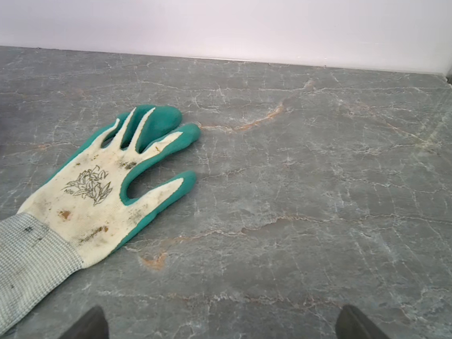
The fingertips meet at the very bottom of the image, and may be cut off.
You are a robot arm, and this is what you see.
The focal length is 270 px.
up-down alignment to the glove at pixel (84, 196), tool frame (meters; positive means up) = -0.022
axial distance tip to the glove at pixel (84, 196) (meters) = 0.117
